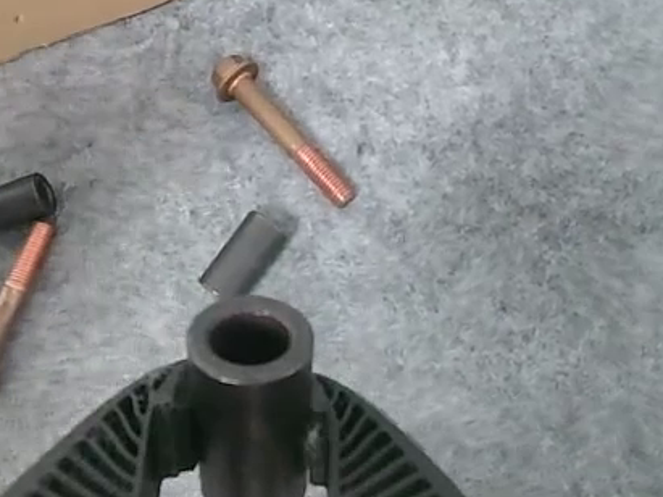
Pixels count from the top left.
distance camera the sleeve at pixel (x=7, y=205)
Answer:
The sleeve at pixel (x=7, y=205) has a depth from the camera of 284mm.
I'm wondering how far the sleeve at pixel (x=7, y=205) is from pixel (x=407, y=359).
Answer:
Between pixel (x=407, y=359) and the sleeve at pixel (x=7, y=205), the distance is 168mm.
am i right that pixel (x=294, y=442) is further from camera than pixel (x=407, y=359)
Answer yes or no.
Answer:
no
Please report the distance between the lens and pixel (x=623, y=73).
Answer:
Pixel (x=623, y=73) lies at roughly 285mm from the camera.
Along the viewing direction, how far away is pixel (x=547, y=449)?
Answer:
Pixel (x=547, y=449) has a depth from the camera of 257mm.
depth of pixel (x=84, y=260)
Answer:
The range from the camera to pixel (x=84, y=260) is 292mm.
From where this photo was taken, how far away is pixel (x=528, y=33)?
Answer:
From the viewpoint of this photo, pixel (x=528, y=33) is 293mm away.
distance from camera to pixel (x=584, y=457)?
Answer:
The photo places pixel (x=584, y=457) at a depth of 255mm.
